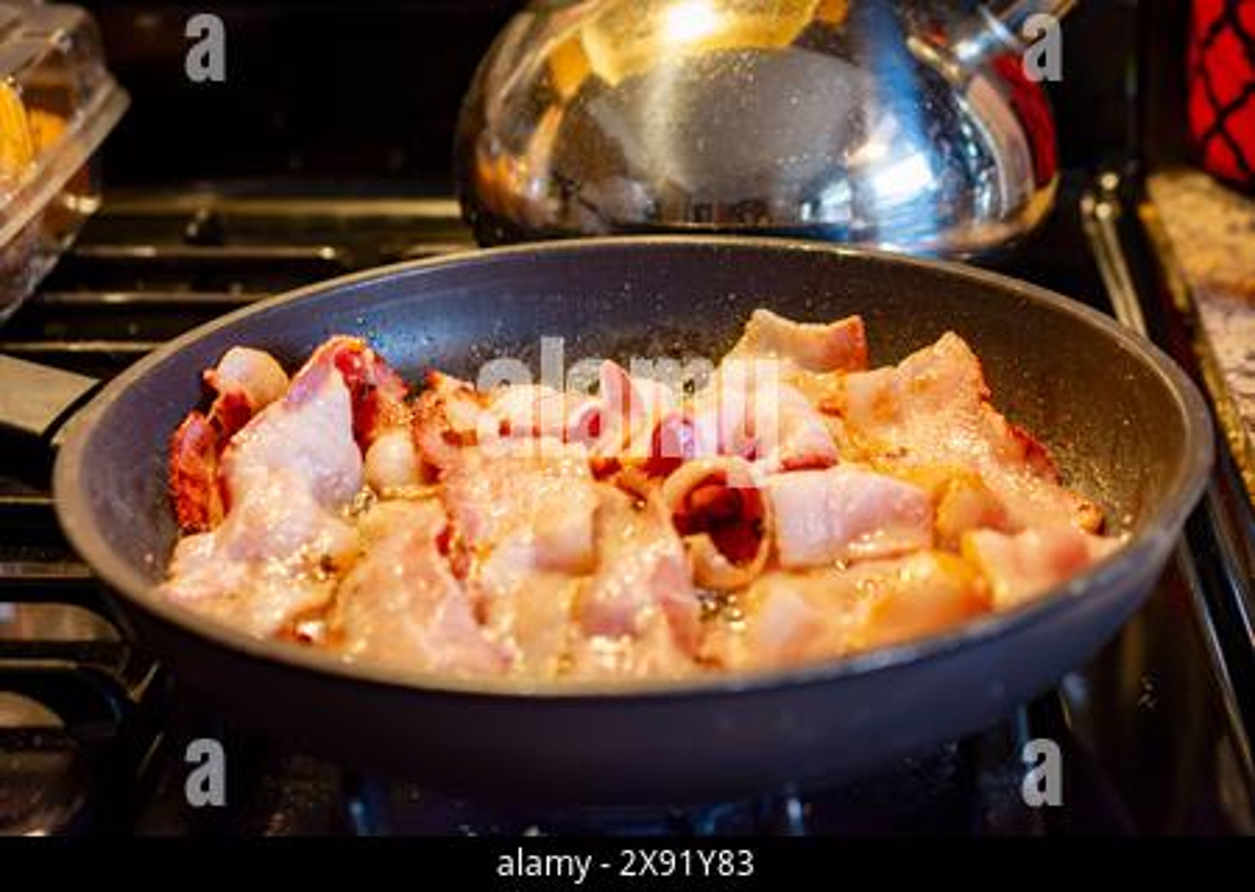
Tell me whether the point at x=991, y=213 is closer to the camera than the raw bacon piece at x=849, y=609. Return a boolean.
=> False
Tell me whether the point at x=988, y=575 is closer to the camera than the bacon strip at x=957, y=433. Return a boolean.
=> True
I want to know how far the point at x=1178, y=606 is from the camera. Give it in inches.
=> 26.8 inches.
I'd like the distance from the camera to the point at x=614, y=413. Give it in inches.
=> 28.1 inches.
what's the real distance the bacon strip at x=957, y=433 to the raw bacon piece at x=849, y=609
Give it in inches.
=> 3.6 inches.
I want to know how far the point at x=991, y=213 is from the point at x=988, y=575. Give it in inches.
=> 8.9 inches.
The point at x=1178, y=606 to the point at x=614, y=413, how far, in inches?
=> 6.6 inches.
